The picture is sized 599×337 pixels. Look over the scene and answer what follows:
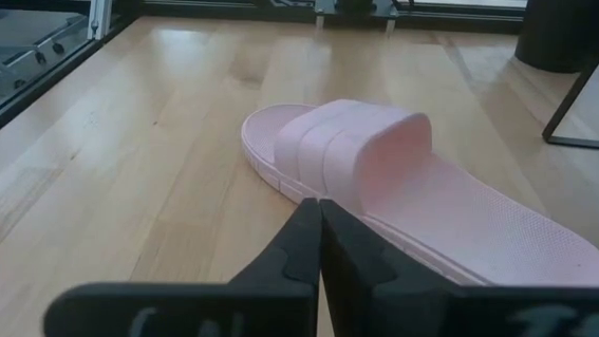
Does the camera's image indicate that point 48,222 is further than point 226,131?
No

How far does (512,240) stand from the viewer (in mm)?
211

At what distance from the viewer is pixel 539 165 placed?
0.981 ft

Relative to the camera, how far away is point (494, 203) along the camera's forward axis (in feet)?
0.772

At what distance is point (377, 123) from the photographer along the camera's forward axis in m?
0.230

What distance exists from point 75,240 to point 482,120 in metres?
0.365

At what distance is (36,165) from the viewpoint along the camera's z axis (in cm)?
26.6

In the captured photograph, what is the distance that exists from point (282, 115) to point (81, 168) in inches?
6.87

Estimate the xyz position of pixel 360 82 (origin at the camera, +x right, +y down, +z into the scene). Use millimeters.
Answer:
(70, -98, 397)

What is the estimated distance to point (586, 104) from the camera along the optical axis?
382 millimetres

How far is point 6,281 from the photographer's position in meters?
0.190

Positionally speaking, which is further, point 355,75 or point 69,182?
point 355,75

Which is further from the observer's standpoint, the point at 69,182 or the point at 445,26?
the point at 445,26

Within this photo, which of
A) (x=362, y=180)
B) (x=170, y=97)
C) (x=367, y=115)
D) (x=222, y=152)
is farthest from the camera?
(x=170, y=97)

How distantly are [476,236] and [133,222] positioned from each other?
0.221 meters

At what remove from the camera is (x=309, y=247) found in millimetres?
73

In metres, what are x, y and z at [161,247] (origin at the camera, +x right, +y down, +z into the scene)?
(-0.089, 0.051, 0.214)

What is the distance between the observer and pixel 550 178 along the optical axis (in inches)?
11.28

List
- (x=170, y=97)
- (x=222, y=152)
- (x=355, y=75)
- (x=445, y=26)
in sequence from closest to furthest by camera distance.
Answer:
(x=222, y=152)
(x=170, y=97)
(x=355, y=75)
(x=445, y=26)

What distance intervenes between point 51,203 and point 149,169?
0.071 meters

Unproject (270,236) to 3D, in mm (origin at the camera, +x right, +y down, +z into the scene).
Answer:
(-19, 45, 227)

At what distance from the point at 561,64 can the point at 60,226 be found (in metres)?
0.546

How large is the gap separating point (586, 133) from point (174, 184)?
1.254 ft
